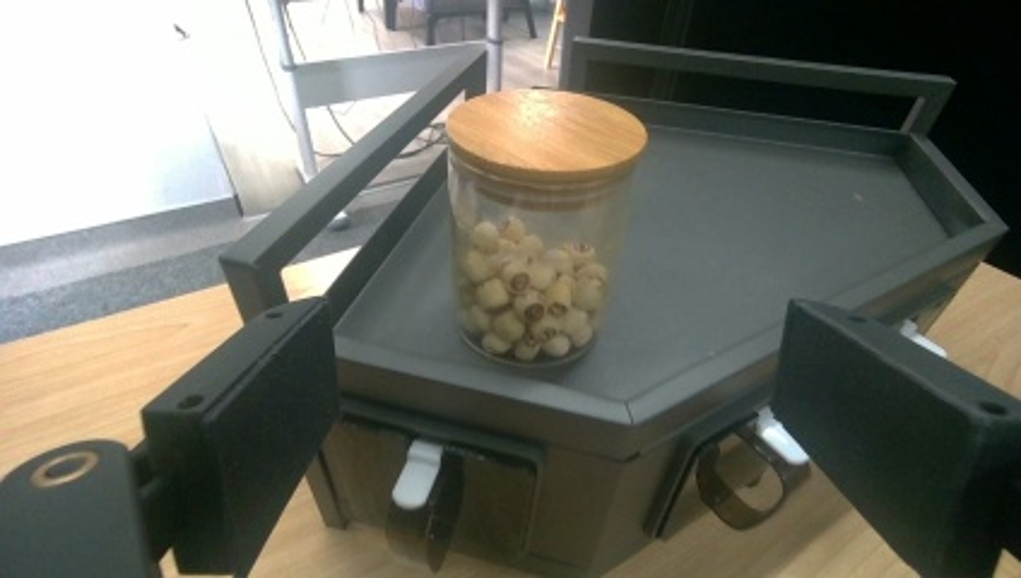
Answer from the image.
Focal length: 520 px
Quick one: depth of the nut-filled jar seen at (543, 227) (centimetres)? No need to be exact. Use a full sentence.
Measured from the camera, the nut-filled jar seen at (543, 227) is 15 cm away.

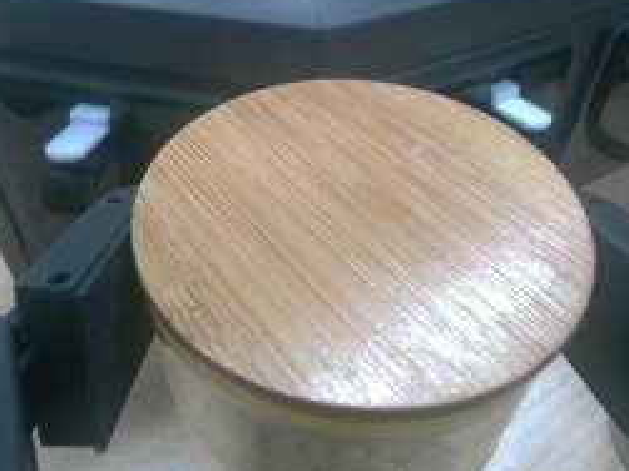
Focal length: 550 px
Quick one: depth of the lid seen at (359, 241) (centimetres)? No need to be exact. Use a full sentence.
Measured from the camera, the lid seen at (359, 241) is 7 cm away.

